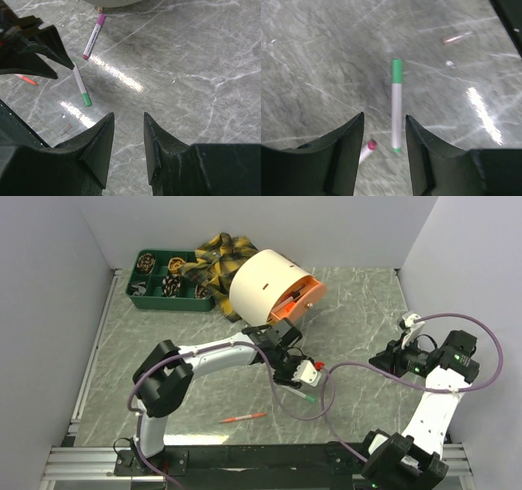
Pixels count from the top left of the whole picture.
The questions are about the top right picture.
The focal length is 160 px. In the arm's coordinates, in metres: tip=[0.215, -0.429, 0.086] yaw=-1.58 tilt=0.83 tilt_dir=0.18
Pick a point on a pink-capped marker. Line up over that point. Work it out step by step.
Pink-capped marker: at (366, 150)
Where the gripper would land: (397, 108)
Offset right in the image ~ -0.042 m
Offset up in the image ~ -0.060 m
Image right, in the arm's axes = (cos(yaw), sin(yaw)) = (cos(-1.58), sin(-1.58)) = (-0.009, -1.000)
Image up, in the arm's axes = (-sin(yaw), cos(yaw)) = (1.000, -0.009)
Move = offset right * image right + offset up * image up = -0.042 * (-0.009, -1.000) + (-0.060) * (1.000, -0.009) = (-0.060, 0.043) m
Target = tip + move = (0.215, -0.429) + (-0.060, 0.043) = (0.155, -0.386) m
Length of the move = sqrt((-0.060)**2 + 0.043**2) = 0.074 m
Already lined up (within 0.02 m)? 0.074 >= 0.02, so no
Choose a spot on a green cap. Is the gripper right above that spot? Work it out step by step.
Green cap: at (397, 71)
Where the gripper would land: (397, 108)
Offset right in the image ~ 0.000 m
Offset up in the image ~ 0.049 m
Image right, in the arm's axes = (cos(yaw), sin(yaw)) = (cos(-1.58), sin(-1.58)) = (-0.009, -1.000)
Image up, in the arm's axes = (-sin(yaw), cos(yaw)) = (1.000, -0.009)
Move = offset right * image right + offset up * image up = 0.000 * (-0.009, -1.000) + 0.049 * (1.000, -0.009) = (0.049, 0.000) m
Target = tip + move = (0.215, -0.429) + (0.049, 0.000) = (0.264, -0.429) m
Length of the move = sqrt(0.049**2 + 0.000**2) = 0.049 m
Lined up (within 0.02 m)? 0.049 >= 0.02, so no
